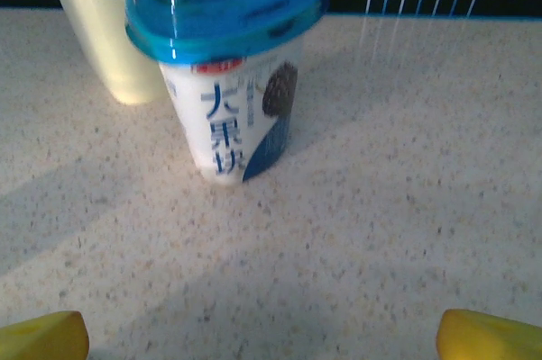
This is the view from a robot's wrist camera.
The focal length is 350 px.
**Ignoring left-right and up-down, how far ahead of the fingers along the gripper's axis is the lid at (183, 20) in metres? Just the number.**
0.090

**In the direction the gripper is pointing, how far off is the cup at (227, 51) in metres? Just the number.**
0.082

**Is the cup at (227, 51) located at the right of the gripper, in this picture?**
No

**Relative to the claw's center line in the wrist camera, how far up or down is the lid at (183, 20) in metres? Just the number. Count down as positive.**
-0.074

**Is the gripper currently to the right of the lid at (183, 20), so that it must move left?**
Yes

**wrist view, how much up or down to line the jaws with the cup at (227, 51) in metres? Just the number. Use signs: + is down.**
-0.063

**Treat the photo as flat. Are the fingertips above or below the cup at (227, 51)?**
Below

